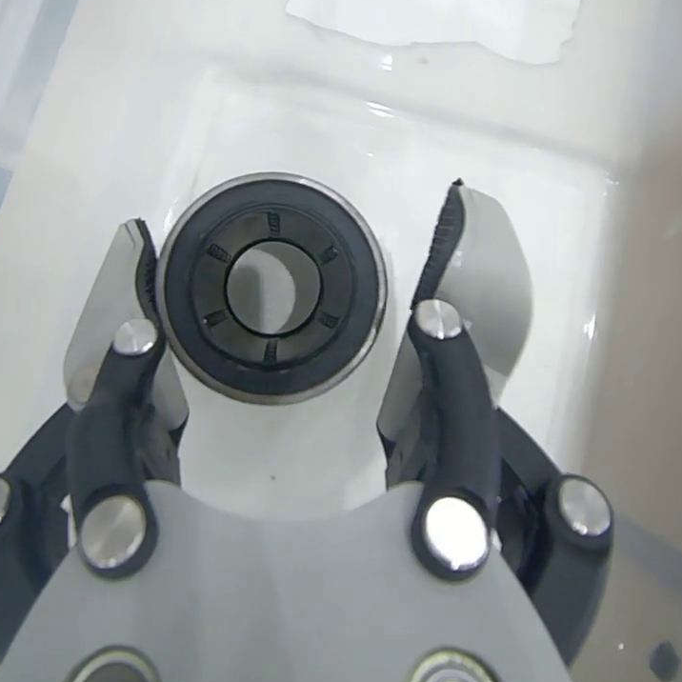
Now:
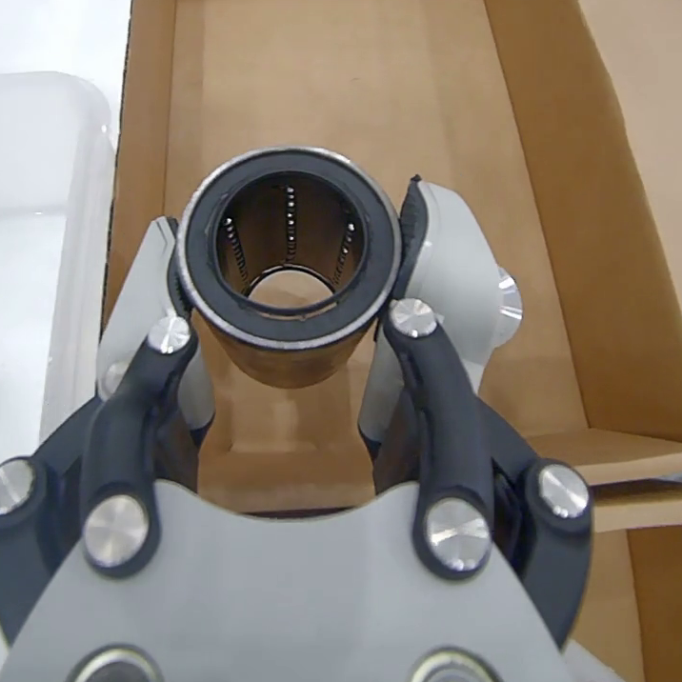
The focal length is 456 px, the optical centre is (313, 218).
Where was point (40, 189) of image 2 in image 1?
[548, 112]
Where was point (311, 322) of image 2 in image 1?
moved
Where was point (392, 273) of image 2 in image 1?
moved
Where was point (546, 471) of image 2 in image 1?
on the gripper
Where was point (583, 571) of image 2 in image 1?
on the gripper
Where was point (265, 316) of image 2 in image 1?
moved
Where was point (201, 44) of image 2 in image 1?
out of view
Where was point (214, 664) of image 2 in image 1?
on the gripper
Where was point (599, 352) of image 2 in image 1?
out of view
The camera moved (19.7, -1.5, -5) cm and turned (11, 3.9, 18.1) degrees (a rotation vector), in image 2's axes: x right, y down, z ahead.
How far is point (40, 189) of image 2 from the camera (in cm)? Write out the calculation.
In image 1: (548, 112)
Lens distortion: small
Without the rotation = (548, 112) rotated by (-11, -3.9, -18.1) degrees = (474, 144)
Shift in x = 474 − 40 = 434 px
Pixels from centre = 474 − 313 = 161 px
Depth = (focal length × move right − pixels from centre × move ahead) ÷ shift = (456 × 19.7 − 161 × (-5)) ÷ 434 = (8983.2 − (-805)) ÷ 434 = 9788.2 ÷ 434 = 22.6 cm
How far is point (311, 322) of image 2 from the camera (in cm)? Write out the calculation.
In image 1: it moved, so can't triangulate
Depth ≈ 9.8 cm
